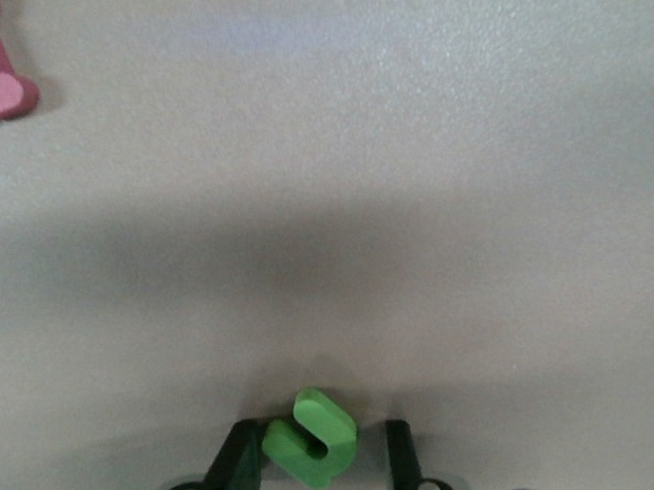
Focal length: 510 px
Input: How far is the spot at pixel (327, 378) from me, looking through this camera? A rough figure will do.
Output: 15 centimetres
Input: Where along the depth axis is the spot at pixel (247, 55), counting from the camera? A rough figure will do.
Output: 13 centimetres
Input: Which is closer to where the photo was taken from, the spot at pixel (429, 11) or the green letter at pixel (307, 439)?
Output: The spot at pixel (429, 11)
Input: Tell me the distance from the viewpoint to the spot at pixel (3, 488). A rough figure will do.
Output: 16 centimetres
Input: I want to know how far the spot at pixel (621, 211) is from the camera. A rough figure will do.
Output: 14 centimetres
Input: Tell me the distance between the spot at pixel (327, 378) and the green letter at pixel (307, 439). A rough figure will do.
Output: 2 centimetres
